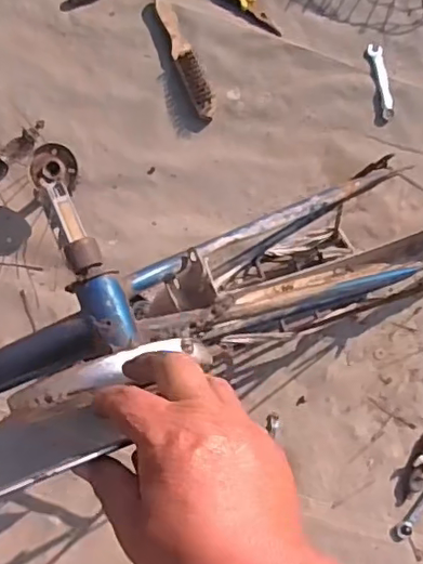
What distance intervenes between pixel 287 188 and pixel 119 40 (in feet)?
1.381

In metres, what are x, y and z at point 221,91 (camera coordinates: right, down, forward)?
(0.017, -0.355, 1.186)

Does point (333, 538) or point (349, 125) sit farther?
point (349, 125)

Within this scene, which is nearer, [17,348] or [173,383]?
[173,383]

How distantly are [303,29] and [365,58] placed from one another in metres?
0.132

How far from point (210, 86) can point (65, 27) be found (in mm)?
294

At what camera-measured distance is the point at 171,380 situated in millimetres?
332

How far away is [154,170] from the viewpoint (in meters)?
1.156

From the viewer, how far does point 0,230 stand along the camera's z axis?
1.108 metres

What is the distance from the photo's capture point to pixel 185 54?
117.6 cm

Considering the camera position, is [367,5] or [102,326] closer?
[102,326]

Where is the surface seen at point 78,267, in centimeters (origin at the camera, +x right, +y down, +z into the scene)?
(-11.2, -1.2, 51.9)

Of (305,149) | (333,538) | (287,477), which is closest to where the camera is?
(287,477)

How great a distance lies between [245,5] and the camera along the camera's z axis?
122.1cm

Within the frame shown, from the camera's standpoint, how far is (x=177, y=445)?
299 millimetres

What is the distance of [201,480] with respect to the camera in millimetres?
290

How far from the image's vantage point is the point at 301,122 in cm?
121.5

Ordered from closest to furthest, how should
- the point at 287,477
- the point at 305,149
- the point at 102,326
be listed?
the point at 287,477 → the point at 102,326 → the point at 305,149

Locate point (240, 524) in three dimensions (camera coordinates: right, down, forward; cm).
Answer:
(1.4, 11.3, 28.3)

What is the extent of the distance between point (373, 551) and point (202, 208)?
0.683 m

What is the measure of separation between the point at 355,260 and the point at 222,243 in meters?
0.581

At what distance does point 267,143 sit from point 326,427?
0.542 meters

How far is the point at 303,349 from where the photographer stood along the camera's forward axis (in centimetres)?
114.3
